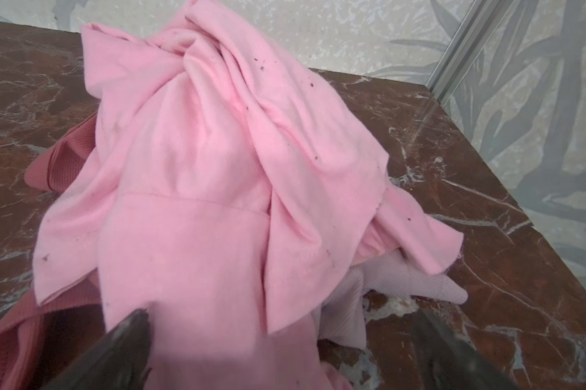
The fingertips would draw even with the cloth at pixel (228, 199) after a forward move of 4.3 cm.
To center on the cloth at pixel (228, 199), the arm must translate left.
